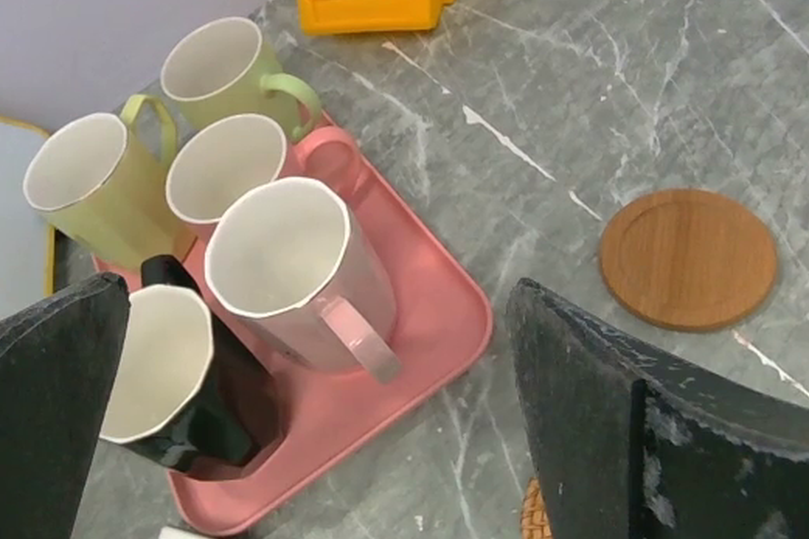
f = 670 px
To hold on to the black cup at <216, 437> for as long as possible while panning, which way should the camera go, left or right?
left
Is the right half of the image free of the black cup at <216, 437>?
yes
